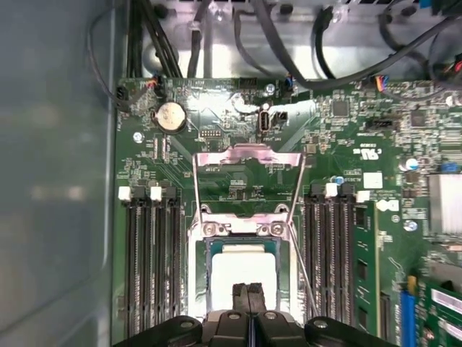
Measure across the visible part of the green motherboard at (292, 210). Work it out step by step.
Physical span ≈ 22.9 cm
Opposite edges: (114, 209), (429, 212)
Apparent span = √((429 − 114)² + (212 − 209)²) = 315 px
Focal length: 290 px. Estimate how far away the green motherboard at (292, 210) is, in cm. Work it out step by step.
Distance = focal length × physical span ÷ apparent span = 290 × 22.9 ÷ 315 = 21.1 cm
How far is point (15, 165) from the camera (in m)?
0.110
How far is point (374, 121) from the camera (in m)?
0.203
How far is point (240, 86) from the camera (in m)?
0.210
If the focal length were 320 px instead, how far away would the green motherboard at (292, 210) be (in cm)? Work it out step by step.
Distance = focal length × physical span ÷ apparent span = 320 × 22.9 ÷ 315 = 23.3 cm
